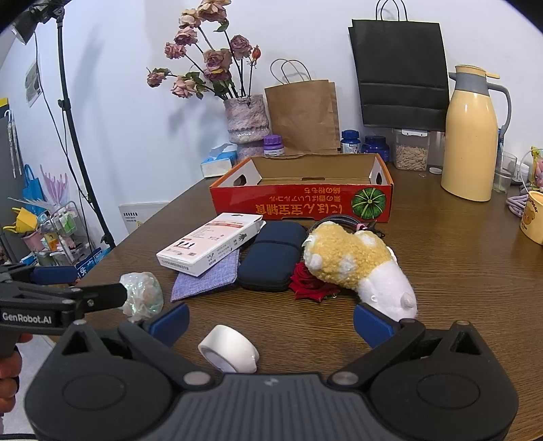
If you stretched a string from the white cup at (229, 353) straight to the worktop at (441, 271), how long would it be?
around 11.2 in
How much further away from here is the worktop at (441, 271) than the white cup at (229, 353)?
around 3.9 in
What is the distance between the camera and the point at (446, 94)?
around 18.0 in
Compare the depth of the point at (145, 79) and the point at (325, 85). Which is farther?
the point at (145, 79)
